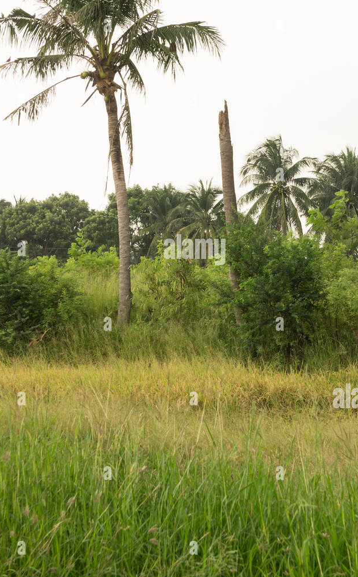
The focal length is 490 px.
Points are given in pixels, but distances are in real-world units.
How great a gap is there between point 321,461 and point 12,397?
4628mm

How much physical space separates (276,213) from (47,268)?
25.8m

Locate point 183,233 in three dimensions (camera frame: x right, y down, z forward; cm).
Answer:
(32, -395, 3577)

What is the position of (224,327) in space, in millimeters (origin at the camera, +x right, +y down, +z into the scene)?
(1012, 862, 10959)

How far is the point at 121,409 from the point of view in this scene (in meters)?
5.59

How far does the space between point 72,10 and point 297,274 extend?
9.45 metres

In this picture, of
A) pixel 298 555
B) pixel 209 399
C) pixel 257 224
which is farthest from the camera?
pixel 257 224

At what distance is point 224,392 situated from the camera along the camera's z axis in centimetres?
719

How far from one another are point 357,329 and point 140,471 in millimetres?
7630

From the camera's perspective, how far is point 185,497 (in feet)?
9.12

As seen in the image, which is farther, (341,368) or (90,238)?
(90,238)

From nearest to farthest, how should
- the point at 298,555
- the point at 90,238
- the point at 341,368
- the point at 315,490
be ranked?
1. the point at 298,555
2. the point at 315,490
3. the point at 341,368
4. the point at 90,238

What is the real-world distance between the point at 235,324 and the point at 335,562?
8516 mm

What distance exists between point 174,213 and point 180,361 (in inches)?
1436

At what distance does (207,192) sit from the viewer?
4220cm

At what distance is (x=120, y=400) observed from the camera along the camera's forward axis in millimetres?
6268

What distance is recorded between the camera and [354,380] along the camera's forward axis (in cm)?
795

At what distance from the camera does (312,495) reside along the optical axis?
2.68 meters

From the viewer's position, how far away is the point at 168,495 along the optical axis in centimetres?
280

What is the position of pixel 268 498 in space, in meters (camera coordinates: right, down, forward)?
(0.49, 1.14, 2.71)

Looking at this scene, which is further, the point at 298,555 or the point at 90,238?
the point at 90,238

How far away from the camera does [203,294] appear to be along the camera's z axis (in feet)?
42.1

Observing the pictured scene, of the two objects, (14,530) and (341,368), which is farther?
(341,368)
